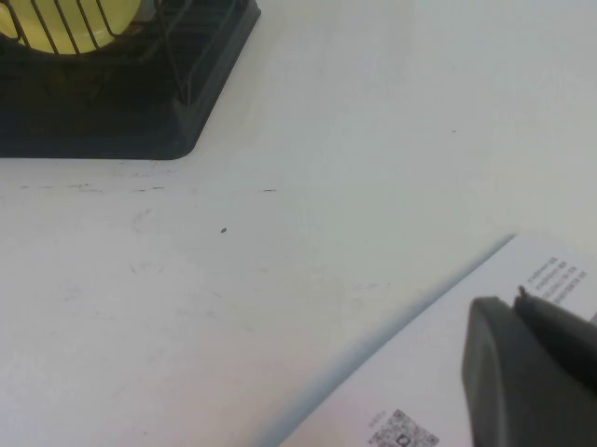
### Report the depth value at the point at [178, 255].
0.330 m.

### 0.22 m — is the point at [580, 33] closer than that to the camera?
No.

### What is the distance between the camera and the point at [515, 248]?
0.306 m.

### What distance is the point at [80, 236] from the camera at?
0.353 m.

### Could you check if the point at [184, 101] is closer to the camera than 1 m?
Yes.

